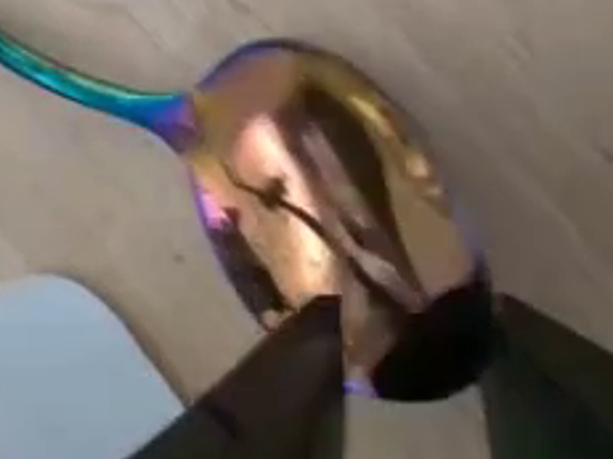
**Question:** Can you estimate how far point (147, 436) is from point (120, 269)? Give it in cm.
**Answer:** 3.1 centimetres.

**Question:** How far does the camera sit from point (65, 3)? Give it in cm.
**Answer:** 15.1 centimetres.

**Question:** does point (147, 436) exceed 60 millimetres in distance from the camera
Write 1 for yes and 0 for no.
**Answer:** 1

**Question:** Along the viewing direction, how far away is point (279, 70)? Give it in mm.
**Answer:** 116 millimetres.

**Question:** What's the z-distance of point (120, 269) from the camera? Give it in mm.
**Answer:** 160 millimetres.

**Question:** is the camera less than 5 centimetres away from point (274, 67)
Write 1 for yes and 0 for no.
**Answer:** 0

